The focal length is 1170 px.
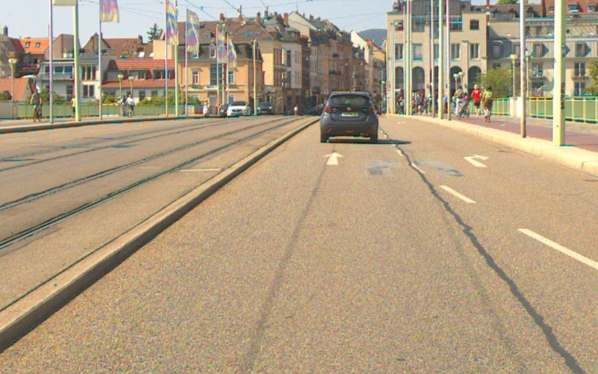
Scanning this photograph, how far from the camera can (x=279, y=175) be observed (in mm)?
21059

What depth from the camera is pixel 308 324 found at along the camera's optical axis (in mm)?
7802

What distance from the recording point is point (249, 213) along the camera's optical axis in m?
14.5

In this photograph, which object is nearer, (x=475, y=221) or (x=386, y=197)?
(x=475, y=221)

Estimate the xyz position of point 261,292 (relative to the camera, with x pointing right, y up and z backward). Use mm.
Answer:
(-278, -754, -8897)

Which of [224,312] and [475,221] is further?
[475,221]

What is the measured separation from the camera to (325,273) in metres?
9.96

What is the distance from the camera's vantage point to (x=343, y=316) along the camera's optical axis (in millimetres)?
8165

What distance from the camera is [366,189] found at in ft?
59.7

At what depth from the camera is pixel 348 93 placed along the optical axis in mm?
34204

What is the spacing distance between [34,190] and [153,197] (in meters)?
2.41

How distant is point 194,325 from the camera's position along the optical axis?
7704 millimetres

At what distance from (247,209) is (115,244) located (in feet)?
13.5

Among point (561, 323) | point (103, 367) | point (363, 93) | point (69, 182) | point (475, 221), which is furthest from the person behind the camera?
point (363, 93)

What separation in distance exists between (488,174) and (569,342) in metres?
14.4

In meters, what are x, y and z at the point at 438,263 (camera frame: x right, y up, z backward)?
(1.25, -0.65, -10.47)

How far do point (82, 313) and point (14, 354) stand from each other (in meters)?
1.22

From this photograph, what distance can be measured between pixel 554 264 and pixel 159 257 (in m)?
3.58

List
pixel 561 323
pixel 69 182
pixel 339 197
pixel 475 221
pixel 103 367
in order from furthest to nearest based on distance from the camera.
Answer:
pixel 69 182 > pixel 339 197 > pixel 475 221 > pixel 561 323 > pixel 103 367

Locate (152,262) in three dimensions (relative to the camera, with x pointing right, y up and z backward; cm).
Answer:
(-128, -63, -1041)

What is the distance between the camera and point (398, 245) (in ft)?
38.1

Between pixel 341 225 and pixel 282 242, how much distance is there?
1605 mm

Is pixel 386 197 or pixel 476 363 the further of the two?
pixel 386 197
